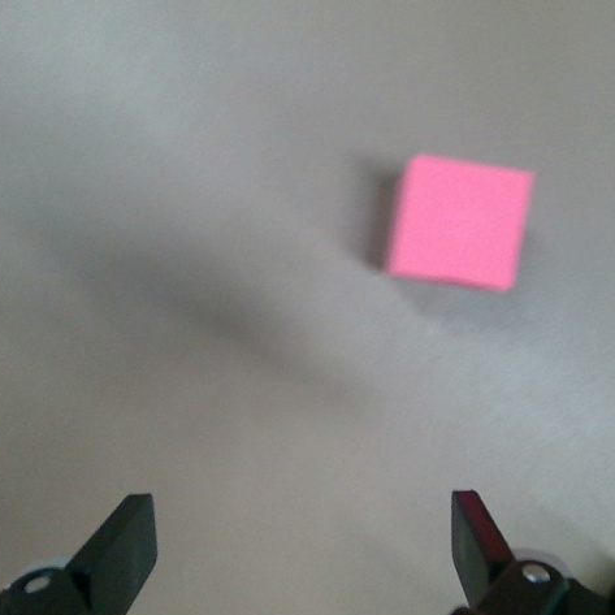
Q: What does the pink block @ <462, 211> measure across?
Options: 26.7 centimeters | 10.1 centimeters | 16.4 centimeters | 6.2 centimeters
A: 6.2 centimeters
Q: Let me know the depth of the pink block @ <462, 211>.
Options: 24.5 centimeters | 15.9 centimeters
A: 24.5 centimeters
